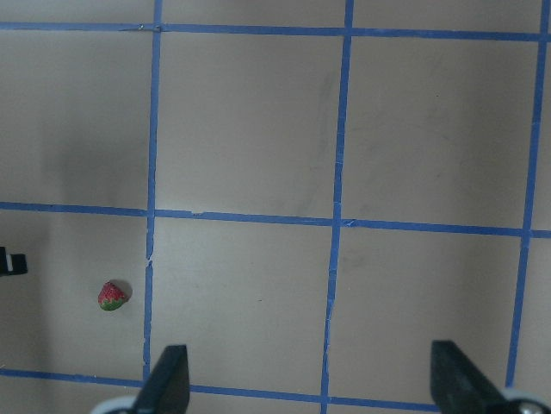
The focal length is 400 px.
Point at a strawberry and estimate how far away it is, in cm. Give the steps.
Pixel: (112, 297)
Endpoints: (101, 289), (119, 306)
Apparent size = √((119 - 101)² + (306 - 289)²) = 25 px
Physical size ≈ 3.3 cm
Depth = focal length · physical size / apparent size = 400 · 3.3 / 25 = 52.8 cm
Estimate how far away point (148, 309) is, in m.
0.541
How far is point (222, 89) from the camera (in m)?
0.513
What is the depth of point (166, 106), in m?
0.519
